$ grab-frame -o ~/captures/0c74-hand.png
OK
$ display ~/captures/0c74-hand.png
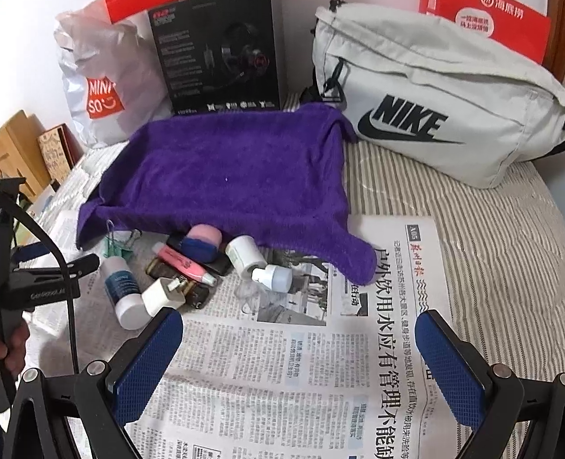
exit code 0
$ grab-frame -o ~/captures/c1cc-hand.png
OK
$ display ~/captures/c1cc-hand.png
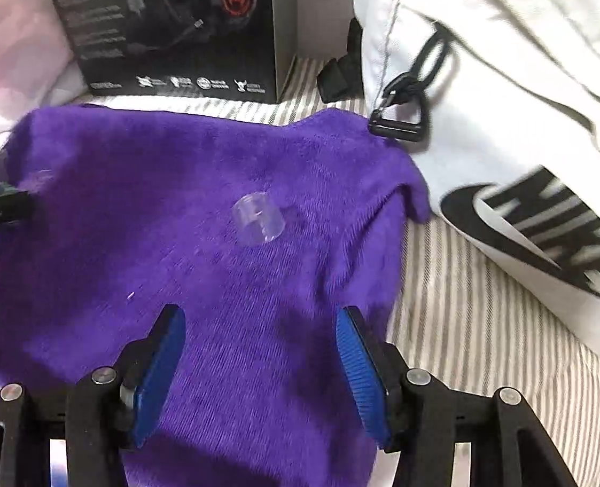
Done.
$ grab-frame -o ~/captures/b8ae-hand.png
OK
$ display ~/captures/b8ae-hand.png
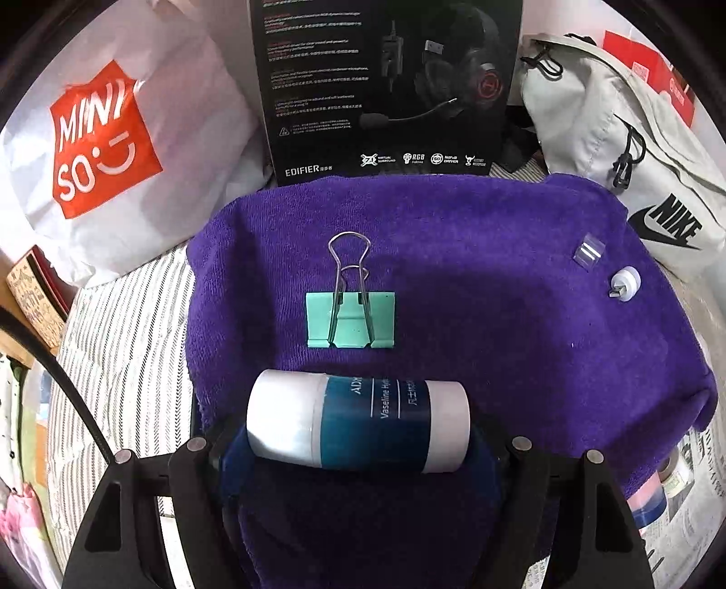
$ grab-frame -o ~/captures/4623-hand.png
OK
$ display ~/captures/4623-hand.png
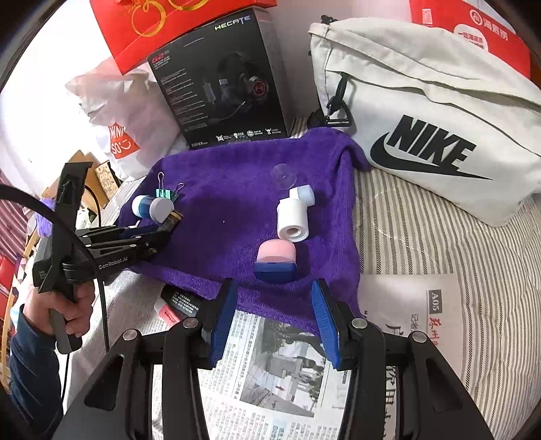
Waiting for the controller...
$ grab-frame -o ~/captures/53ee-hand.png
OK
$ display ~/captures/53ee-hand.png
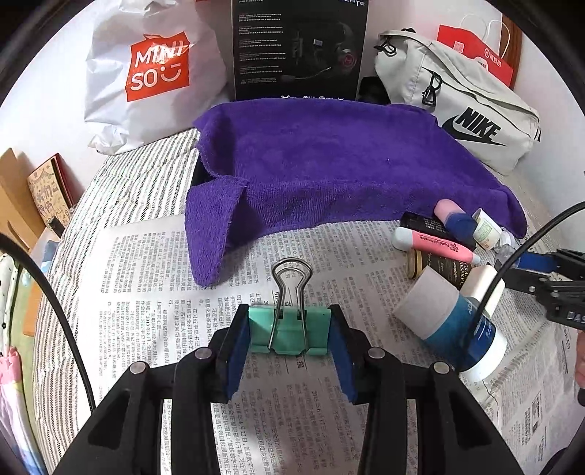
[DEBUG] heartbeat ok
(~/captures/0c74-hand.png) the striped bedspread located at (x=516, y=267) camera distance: 22.3 cm
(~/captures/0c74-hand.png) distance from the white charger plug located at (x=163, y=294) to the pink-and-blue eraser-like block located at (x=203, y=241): 6.4 cm
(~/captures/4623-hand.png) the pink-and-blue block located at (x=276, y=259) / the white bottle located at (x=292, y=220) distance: 3.7 cm
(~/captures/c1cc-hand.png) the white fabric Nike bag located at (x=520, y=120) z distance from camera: 12.0 cm
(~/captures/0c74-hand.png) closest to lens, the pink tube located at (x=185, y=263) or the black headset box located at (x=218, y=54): the pink tube
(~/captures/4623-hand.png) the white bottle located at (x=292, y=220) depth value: 18.2 cm
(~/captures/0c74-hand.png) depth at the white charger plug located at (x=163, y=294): 21.6 cm
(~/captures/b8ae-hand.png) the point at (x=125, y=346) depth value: 14.1 cm
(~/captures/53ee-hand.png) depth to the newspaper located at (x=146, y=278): 13.3 cm
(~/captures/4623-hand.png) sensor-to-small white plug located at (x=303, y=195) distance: 20.5 cm
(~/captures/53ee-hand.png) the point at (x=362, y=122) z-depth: 27.4 cm
